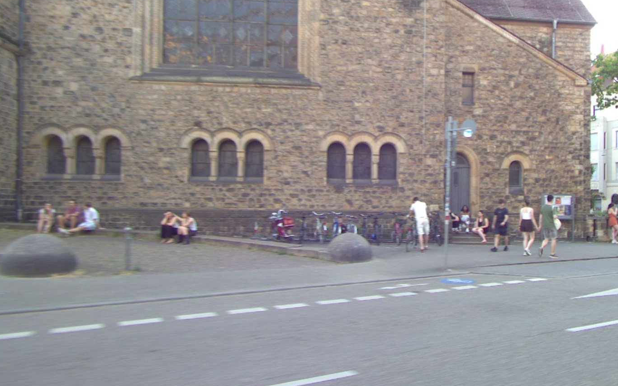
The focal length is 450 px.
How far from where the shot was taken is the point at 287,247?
42.4 ft

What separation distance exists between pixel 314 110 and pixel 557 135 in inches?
423

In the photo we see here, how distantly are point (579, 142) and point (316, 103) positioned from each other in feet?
38.4

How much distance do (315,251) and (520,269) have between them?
17.6ft

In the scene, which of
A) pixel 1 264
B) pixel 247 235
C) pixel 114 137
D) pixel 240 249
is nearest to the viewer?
pixel 1 264

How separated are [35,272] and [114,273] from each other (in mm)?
1320

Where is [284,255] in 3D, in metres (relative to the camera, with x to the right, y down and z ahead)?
(-0.65, 1.64, 12.34)

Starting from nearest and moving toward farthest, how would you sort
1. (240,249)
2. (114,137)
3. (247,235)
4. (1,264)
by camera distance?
(1,264) < (240,249) < (247,235) < (114,137)

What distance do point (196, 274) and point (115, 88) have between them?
36.7 ft

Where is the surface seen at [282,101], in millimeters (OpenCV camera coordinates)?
(-965, -3433, 17700)

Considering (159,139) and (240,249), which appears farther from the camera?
(159,139)

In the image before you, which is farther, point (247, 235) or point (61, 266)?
point (247, 235)

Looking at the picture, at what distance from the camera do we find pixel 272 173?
57.9 feet

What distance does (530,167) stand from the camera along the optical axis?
1845 cm

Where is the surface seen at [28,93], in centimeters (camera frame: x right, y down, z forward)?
(-1029, -351, 1794)

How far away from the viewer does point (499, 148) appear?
1856 cm

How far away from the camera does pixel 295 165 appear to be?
17.6 m

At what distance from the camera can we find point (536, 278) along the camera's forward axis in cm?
874

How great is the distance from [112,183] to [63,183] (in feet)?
5.69

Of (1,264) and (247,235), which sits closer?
(1,264)

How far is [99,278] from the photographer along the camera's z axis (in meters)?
8.80

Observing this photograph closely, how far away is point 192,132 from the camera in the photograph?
1776 cm

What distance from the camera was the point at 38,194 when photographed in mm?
17788
